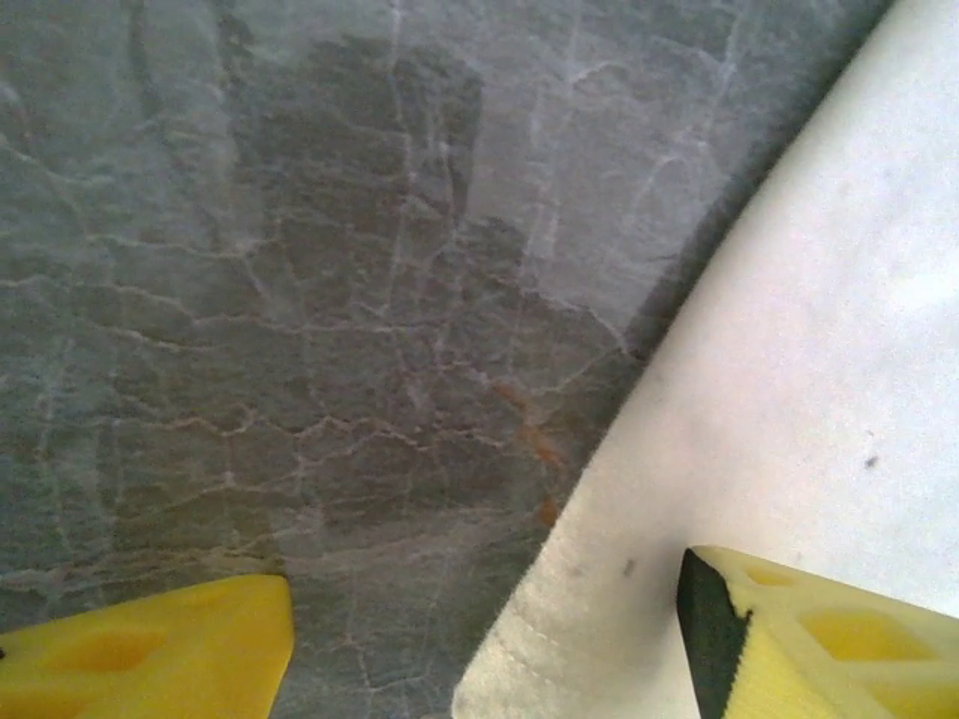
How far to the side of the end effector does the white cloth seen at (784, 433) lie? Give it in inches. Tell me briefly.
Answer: For the white cloth seen at (784, 433): 1.9 inches right.
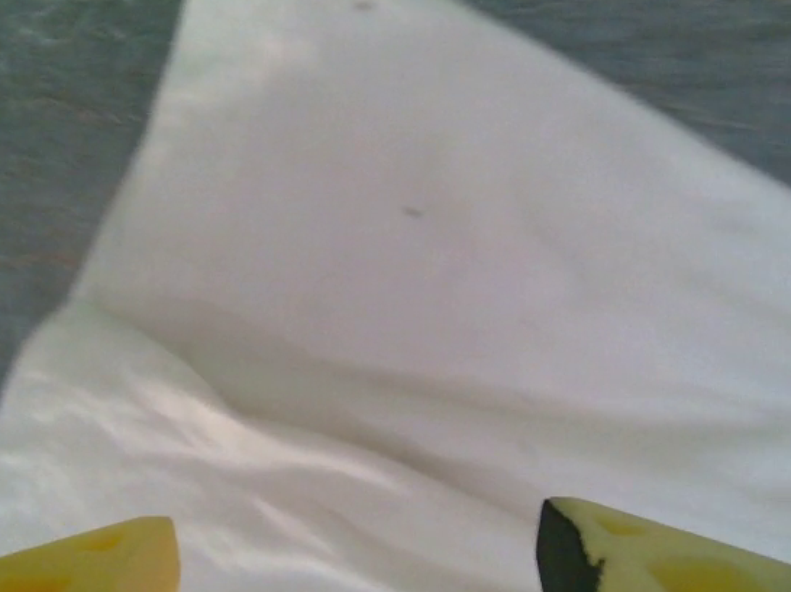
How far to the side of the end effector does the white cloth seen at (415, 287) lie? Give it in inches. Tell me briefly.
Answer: For the white cloth seen at (415, 287): 0.6 inches right.
